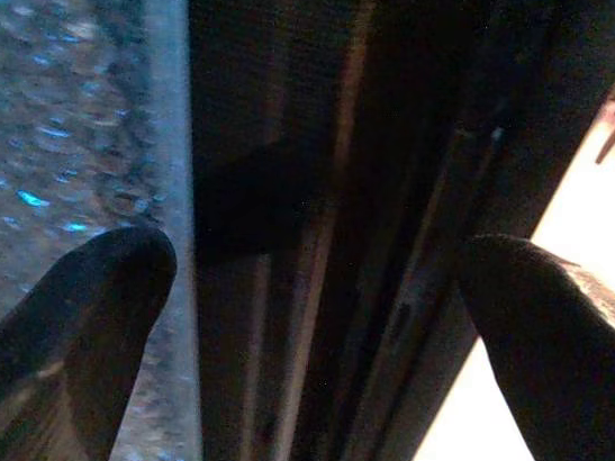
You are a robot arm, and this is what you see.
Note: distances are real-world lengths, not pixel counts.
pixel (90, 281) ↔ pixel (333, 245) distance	2.6 inches
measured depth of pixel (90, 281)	2.6 inches
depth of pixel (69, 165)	3.6 inches
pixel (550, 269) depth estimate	2.9 inches
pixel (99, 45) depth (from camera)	3.3 inches
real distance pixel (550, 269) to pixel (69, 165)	3.6 inches
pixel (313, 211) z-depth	4.3 inches
